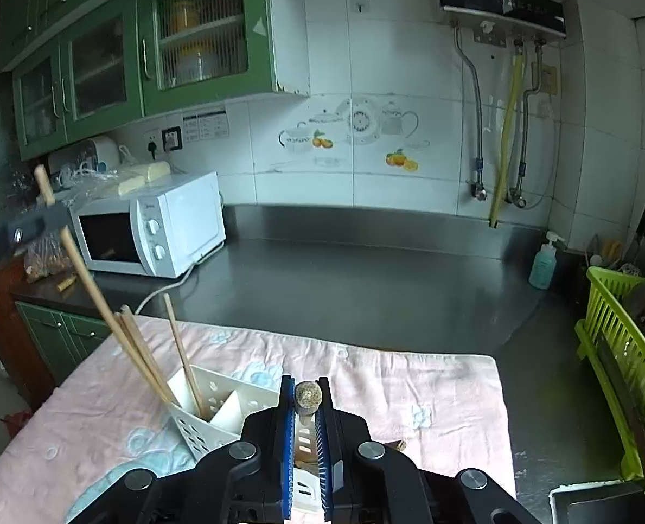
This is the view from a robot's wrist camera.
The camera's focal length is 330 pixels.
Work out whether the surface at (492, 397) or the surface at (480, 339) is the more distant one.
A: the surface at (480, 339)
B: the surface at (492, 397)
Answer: A
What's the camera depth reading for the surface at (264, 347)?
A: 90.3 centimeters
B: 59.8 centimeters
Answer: B
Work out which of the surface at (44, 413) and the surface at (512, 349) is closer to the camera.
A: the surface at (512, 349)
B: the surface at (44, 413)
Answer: B
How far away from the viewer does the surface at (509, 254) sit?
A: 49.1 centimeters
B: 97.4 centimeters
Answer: B
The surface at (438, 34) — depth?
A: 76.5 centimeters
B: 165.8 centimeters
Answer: A
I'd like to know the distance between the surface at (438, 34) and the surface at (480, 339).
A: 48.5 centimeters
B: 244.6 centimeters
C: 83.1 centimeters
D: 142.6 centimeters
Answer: C
